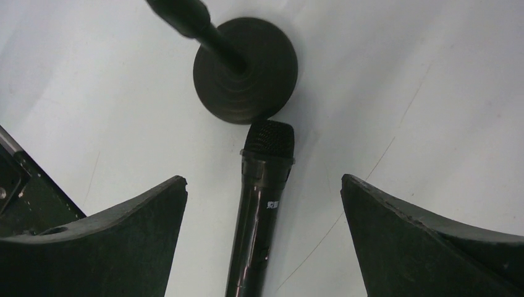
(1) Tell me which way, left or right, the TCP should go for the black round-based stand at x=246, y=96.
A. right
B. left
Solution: B. left
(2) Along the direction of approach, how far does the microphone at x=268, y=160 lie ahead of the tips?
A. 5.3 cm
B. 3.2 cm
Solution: A. 5.3 cm
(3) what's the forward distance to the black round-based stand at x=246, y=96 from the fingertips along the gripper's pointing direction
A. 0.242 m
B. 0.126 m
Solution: B. 0.126 m
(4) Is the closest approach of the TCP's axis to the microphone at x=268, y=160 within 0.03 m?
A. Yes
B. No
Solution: B. No
